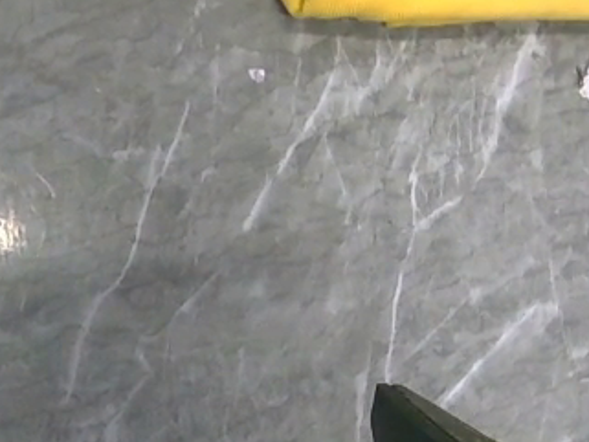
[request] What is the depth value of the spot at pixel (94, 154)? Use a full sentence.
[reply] Relative to the camera, the spot at pixel (94, 154) sits at a depth of 28.6 cm.
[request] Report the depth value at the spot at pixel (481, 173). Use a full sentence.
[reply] The estimated depth of the spot at pixel (481, 173) from the camera is 36.0 cm.
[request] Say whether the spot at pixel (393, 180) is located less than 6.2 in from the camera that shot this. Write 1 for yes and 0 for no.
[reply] 0
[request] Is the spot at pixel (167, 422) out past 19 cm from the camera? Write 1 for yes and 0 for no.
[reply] 1
